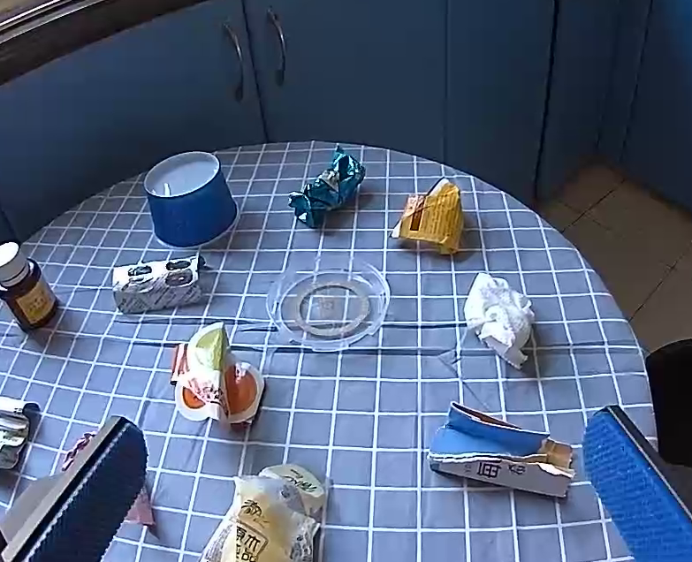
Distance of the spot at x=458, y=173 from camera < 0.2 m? no
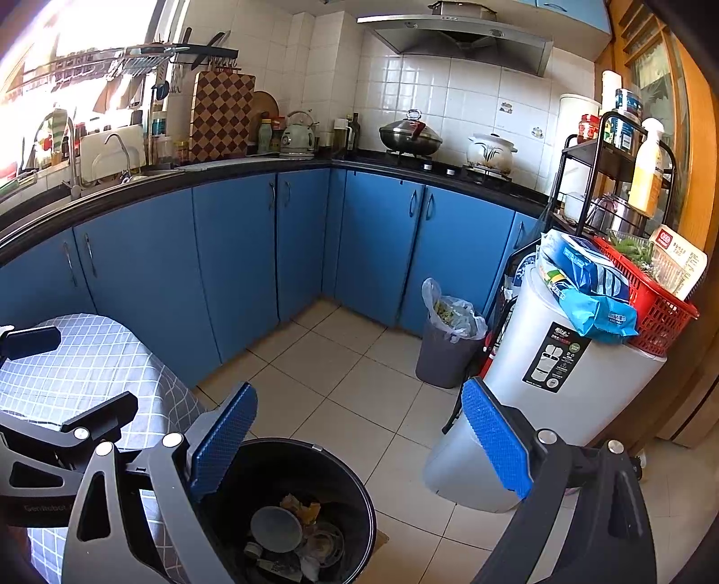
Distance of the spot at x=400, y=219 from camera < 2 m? yes
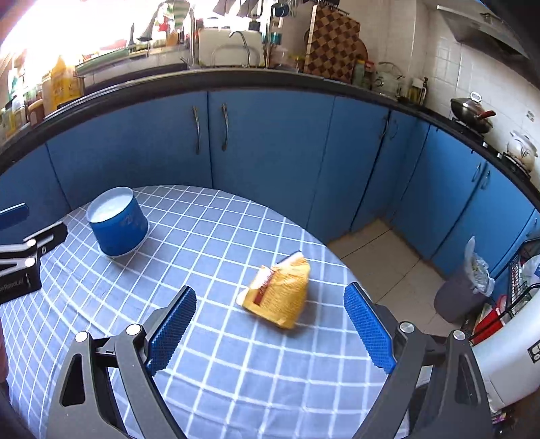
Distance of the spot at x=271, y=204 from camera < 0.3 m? no
